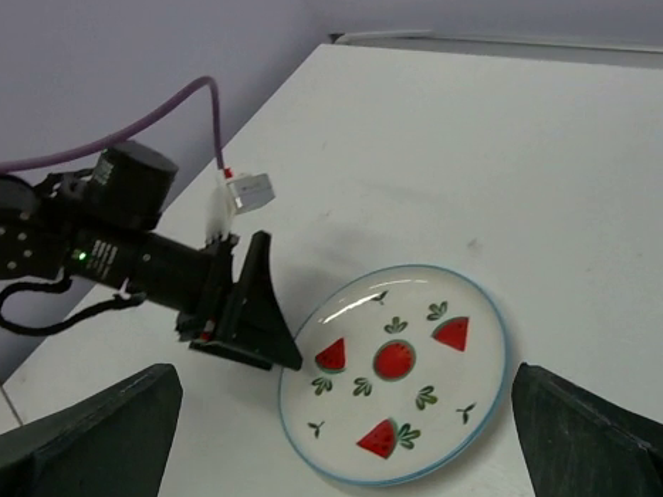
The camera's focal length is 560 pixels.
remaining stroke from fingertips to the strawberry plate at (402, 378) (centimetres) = 17.4
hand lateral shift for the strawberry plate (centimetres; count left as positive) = -4.8
